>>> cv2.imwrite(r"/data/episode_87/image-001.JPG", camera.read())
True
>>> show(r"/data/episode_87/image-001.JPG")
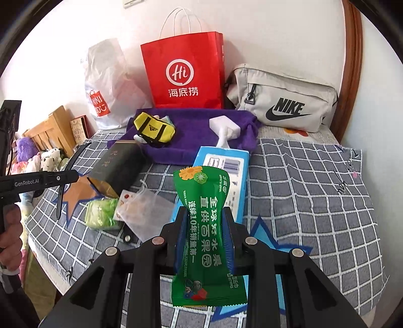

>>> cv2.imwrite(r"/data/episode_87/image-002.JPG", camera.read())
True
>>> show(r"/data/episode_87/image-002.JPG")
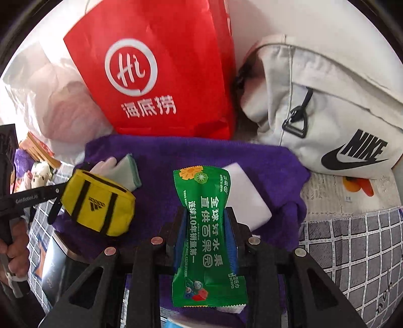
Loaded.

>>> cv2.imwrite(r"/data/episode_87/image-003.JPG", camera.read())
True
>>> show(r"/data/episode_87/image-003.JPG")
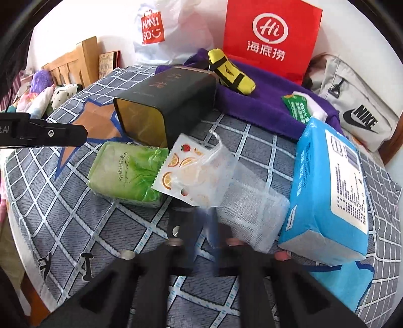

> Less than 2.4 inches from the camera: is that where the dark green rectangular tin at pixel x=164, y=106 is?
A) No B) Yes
A)
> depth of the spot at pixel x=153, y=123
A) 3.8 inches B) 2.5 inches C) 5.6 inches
C)
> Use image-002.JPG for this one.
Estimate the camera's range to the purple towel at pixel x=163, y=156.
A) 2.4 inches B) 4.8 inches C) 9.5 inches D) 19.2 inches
C)
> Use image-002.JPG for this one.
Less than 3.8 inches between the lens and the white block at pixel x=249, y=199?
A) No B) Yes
A)
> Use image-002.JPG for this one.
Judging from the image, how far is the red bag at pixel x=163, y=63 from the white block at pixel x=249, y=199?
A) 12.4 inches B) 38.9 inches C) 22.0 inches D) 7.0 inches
D)
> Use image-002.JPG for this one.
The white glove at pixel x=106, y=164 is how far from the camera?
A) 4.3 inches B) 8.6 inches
B)
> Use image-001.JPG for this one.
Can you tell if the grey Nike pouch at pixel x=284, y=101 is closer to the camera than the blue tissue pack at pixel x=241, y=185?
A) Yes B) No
B)
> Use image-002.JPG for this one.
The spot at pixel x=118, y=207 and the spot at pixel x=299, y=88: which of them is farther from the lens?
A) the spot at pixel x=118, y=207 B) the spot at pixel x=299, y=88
A)
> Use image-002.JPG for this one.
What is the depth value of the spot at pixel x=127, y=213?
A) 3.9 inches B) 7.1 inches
B)
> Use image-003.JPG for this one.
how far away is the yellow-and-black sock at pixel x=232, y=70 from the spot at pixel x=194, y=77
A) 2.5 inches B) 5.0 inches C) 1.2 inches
B)
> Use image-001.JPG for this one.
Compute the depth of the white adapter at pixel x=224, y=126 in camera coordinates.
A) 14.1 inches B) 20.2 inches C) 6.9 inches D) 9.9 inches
A)
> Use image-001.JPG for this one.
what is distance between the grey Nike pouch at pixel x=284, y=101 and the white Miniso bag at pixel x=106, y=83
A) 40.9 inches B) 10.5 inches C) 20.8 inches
C)
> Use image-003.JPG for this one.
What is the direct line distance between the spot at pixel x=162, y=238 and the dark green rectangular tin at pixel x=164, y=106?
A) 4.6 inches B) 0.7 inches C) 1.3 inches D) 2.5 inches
A)
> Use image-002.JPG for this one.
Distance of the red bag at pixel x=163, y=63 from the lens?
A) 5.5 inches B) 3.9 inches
A)
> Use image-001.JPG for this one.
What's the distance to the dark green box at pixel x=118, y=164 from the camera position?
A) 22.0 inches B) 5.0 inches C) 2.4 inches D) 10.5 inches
D)
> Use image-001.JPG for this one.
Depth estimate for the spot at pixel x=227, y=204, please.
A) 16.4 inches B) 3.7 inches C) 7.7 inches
C)
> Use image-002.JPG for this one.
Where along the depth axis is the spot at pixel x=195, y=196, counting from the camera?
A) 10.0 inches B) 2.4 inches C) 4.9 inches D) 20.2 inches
C)
